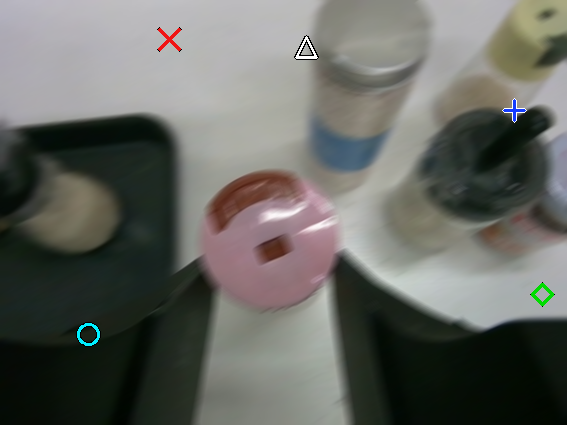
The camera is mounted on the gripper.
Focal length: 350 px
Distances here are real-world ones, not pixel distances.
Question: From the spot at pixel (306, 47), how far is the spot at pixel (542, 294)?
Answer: 0.303m

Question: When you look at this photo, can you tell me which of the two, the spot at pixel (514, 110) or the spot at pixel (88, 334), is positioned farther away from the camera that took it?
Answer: the spot at pixel (514, 110)

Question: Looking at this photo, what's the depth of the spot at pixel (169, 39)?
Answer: 0.357m

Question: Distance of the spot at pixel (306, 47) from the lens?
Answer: 0.347m

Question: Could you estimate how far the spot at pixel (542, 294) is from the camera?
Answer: 0.270m

